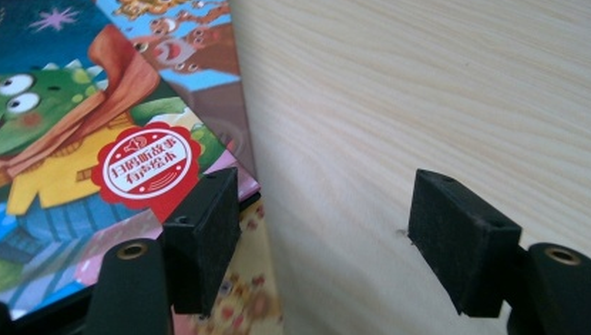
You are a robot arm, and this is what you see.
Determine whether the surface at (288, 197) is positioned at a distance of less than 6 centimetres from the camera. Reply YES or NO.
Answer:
NO
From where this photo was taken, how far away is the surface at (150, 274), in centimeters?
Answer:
5.6
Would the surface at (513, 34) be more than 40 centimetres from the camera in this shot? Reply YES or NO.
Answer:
NO
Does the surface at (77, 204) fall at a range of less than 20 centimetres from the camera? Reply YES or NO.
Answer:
YES
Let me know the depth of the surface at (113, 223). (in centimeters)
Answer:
8.7
